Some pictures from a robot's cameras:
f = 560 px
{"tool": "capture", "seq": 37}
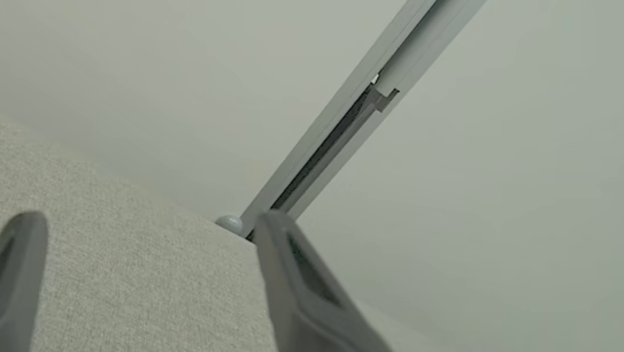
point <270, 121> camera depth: 0.756 m.
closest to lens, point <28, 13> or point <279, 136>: Point <28, 13>.
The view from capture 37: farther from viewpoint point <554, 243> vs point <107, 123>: Point <554, 243>.
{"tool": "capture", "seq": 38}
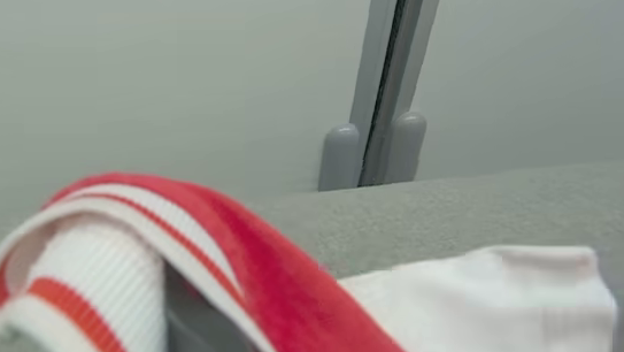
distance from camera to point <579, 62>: 0.715 m.
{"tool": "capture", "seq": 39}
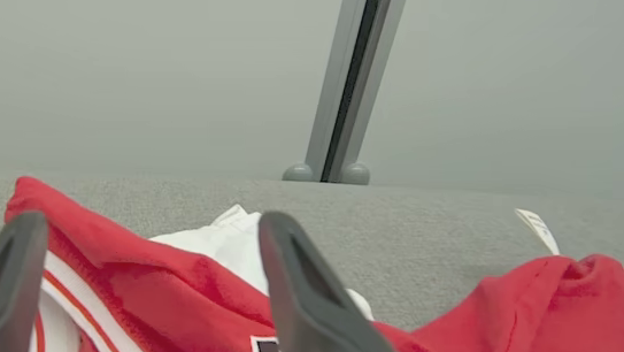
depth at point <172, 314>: 0.199 m.
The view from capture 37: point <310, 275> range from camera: 0.093 m.
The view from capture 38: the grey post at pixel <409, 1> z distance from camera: 0.620 m.
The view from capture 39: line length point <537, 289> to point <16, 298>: 0.272 m.
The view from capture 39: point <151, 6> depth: 0.631 m.
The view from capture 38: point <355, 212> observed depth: 0.326 m.
